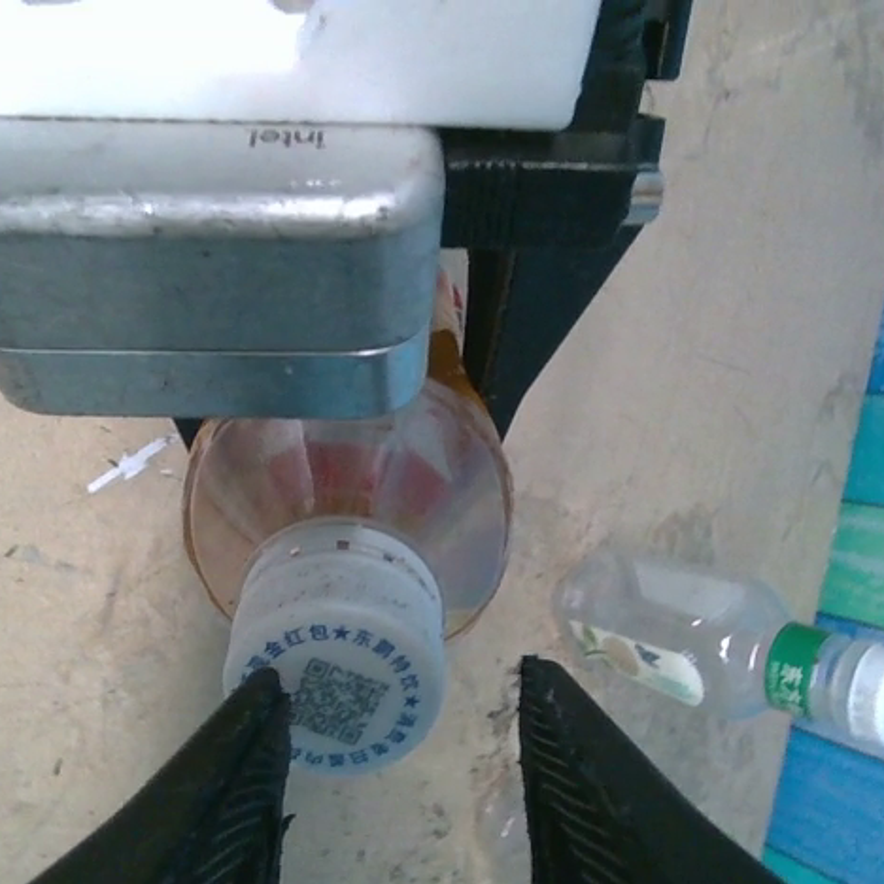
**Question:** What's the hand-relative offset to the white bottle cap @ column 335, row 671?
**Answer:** left: 0.9 cm, up: 0.3 cm, forward: 0.2 cm

